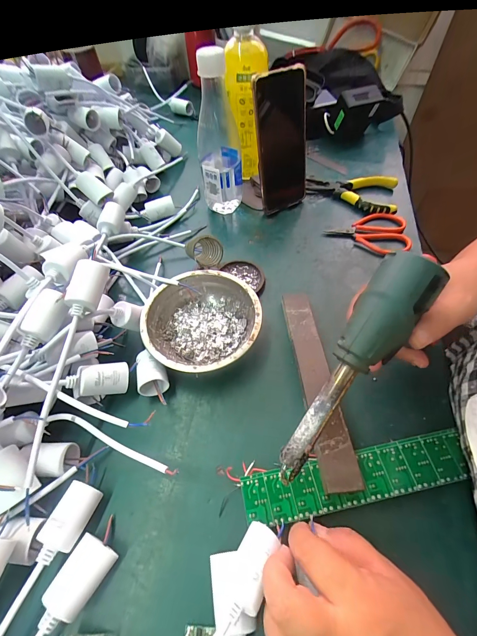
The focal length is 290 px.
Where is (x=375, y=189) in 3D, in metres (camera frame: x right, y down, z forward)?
(0.215, -0.202, 0.453)

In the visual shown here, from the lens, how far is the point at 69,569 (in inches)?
8.33

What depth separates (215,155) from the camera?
436 millimetres

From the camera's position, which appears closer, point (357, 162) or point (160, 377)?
point (160, 377)

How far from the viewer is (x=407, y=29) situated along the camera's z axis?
0.467m

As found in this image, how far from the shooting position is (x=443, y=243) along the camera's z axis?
844 millimetres

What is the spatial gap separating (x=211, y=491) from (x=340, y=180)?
0.463m

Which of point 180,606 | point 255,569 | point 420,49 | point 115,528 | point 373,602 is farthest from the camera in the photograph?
point 420,49

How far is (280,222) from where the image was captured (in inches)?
17.23

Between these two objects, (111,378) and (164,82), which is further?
(164,82)

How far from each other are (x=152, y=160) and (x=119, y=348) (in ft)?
1.165

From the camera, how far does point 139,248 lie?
40.6cm

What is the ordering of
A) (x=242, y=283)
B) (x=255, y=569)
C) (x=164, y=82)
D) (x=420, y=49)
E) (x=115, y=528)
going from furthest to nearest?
(x=164, y=82)
(x=420, y=49)
(x=242, y=283)
(x=115, y=528)
(x=255, y=569)

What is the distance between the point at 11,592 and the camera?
22.7 centimetres

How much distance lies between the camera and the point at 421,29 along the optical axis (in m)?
0.509

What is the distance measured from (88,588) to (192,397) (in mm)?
158

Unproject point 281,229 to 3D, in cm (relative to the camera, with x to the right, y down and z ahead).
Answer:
(6.5, -13.2, 43.3)

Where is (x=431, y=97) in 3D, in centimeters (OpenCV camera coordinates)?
(38.9, -44.6, 58.3)

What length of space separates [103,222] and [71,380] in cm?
21.3

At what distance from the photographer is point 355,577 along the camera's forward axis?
176 mm

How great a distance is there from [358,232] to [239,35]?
29.8cm

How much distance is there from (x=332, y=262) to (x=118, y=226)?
0.292m
